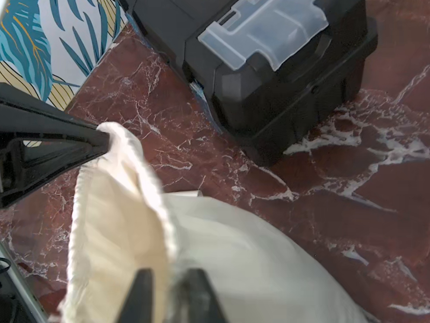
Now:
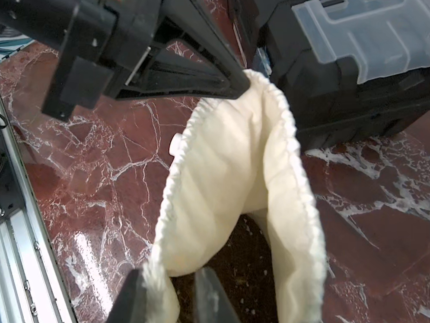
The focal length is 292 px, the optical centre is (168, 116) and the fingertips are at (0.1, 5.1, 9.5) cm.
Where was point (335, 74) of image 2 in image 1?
[252, 73]
